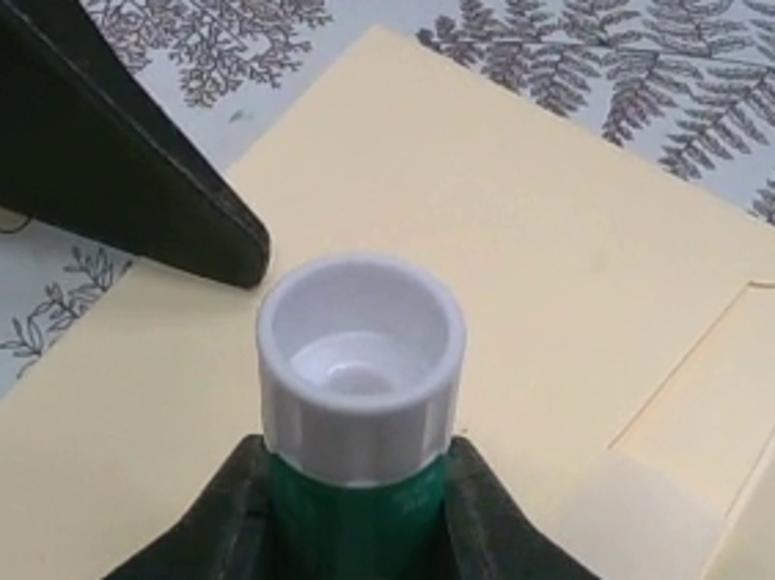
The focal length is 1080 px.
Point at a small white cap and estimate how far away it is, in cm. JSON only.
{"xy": [358, 328], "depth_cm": 10.4}
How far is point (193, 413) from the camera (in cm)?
18.0
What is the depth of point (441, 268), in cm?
19.6
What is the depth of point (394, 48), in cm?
22.4
